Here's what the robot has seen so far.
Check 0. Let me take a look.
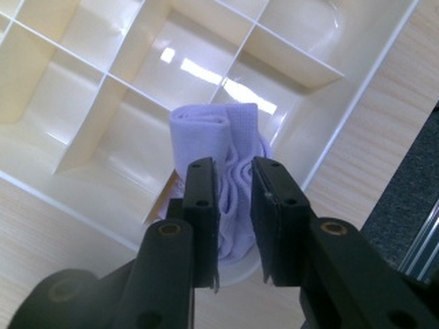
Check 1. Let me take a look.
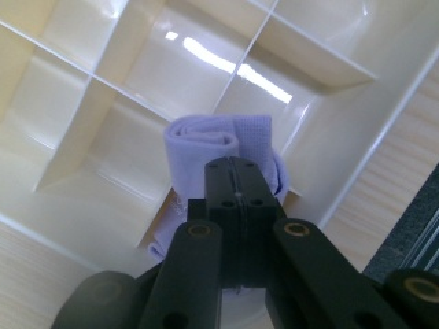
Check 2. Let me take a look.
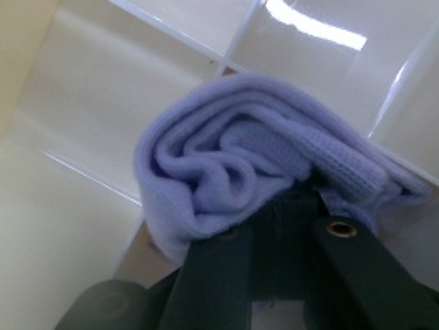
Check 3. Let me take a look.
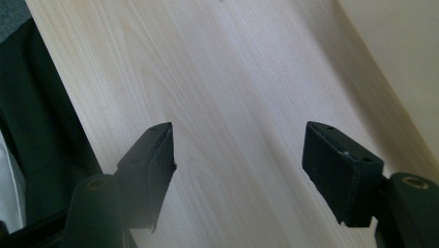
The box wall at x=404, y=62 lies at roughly 4.9in from the camera.
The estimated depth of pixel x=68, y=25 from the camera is 7.7in.
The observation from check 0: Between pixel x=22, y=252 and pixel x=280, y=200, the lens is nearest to pixel x=280, y=200.
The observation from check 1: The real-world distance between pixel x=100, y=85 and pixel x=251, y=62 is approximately 3.5in.
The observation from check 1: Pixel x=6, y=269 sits 7.7in from the camera.
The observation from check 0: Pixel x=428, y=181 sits 39.6in from the camera.
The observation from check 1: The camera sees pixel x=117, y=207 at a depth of 6.8in.
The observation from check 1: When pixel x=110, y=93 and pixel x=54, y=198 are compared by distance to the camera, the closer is pixel x=54, y=198.
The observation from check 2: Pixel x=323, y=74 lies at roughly 4.5in from the camera.
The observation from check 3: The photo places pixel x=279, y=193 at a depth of 6.4in.
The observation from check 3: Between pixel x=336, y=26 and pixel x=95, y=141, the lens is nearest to pixel x=336, y=26.
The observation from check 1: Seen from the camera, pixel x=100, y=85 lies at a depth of 5.8in.
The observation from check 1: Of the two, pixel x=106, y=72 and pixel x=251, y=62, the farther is pixel x=251, y=62.
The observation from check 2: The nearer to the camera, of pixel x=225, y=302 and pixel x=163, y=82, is pixel x=225, y=302.
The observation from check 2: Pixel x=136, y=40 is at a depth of 4.5in.
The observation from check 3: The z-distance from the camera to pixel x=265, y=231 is 6.4in.
